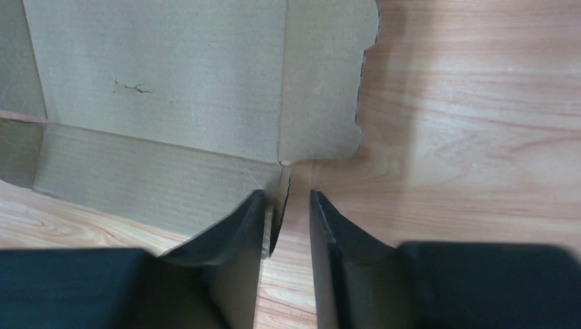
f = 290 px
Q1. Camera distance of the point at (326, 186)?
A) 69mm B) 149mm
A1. B

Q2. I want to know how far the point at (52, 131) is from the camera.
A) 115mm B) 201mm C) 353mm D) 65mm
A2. B

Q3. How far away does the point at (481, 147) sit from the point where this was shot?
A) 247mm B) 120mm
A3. B

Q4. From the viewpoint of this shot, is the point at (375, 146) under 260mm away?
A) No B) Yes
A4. B

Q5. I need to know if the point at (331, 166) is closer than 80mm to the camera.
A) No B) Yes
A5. A

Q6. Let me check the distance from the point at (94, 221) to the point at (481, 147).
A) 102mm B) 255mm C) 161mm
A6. B

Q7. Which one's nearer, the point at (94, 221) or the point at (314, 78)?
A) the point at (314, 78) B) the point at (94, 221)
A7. A

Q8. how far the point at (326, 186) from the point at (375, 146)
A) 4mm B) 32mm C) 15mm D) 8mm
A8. B

